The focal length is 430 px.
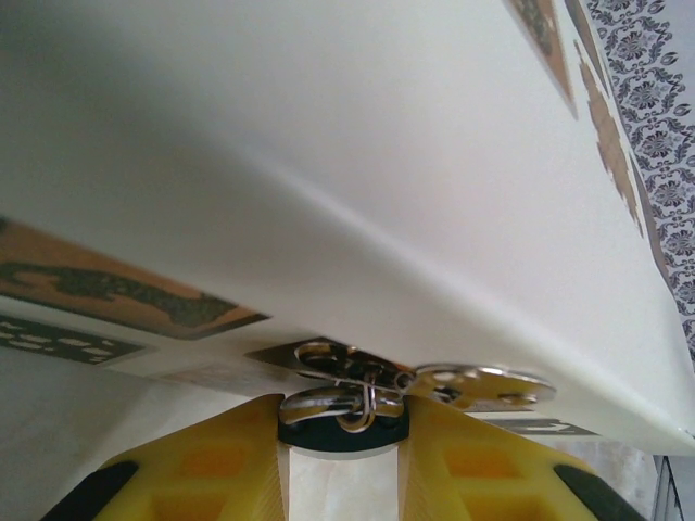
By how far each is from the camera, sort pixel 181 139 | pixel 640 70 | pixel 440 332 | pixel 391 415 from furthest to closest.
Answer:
pixel 640 70 → pixel 391 415 → pixel 440 332 → pixel 181 139

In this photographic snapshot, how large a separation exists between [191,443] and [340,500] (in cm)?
9.1

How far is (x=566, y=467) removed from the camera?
0.063 metres

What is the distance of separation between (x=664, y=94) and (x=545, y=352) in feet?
1.896

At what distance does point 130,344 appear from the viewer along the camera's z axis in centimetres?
8.0

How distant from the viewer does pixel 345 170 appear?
0.136ft

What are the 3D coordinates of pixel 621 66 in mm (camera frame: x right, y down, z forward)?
(334, -235, 502)

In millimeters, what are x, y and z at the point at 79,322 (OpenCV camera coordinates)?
(-43, 10, 70)

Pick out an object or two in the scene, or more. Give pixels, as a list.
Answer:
- metal hasp (434, 382)

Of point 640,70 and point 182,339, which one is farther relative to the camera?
point 640,70

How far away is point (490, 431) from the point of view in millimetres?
74

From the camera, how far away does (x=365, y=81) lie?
0.047m

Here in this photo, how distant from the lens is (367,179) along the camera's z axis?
0.043 m

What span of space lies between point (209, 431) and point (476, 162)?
0.062 meters

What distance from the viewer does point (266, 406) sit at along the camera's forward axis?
8.4cm

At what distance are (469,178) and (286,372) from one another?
2.14 inches

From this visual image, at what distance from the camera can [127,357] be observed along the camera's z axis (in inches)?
3.50

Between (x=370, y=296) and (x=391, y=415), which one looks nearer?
(x=370, y=296)
